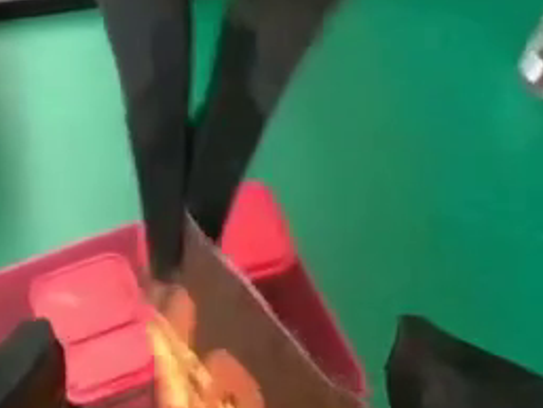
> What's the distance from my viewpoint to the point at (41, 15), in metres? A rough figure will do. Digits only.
0.53
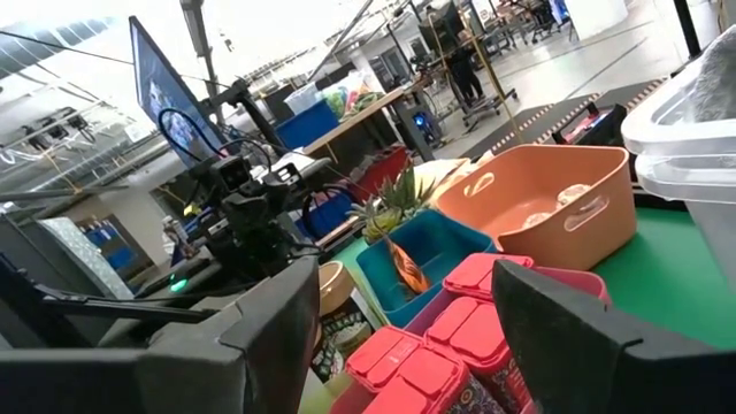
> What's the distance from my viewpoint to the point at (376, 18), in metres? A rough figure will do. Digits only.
4.93
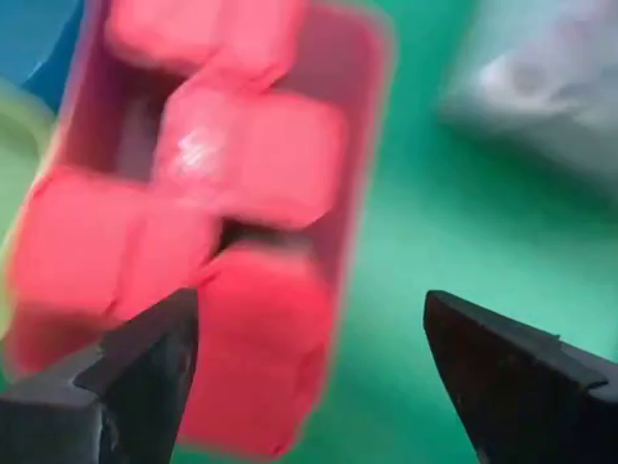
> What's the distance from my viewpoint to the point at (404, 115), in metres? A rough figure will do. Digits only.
0.26
